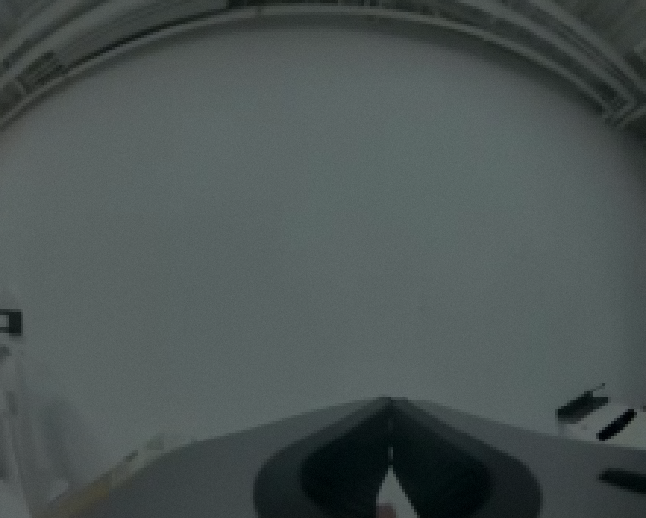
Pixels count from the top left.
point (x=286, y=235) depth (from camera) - 74.8 centimeters
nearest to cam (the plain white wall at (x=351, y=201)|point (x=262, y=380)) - Point (x=262, y=380)
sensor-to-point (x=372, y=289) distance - 69.4 centimeters
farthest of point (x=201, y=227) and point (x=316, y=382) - Point (x=201, y=227)
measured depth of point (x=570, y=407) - 50.6 centimeters
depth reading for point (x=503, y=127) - 85.6 centimeters
